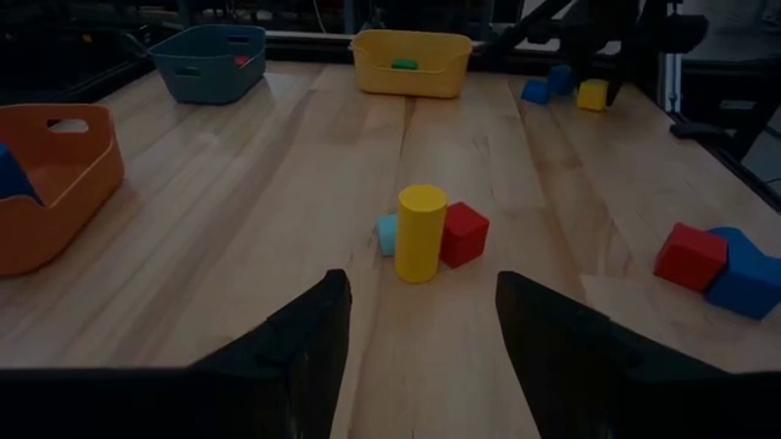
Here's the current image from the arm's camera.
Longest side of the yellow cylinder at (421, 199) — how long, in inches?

2.6 in

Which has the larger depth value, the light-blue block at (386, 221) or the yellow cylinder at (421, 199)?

the light-blue block

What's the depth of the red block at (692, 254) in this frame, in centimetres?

25.2 cm

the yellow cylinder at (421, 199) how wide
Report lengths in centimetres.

2.7 cm

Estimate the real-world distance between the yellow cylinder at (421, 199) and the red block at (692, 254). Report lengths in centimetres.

18.0 cm

